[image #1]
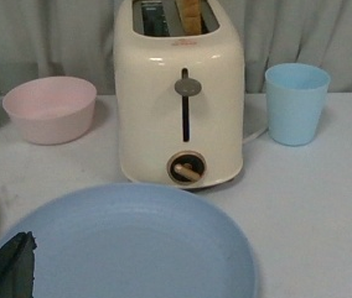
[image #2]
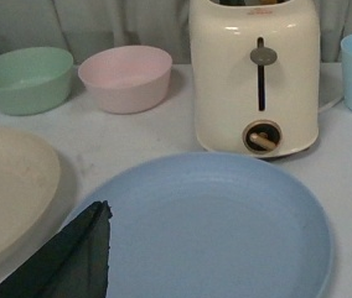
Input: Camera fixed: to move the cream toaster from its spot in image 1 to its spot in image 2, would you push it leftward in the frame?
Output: No.
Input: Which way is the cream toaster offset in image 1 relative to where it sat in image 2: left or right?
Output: Left.
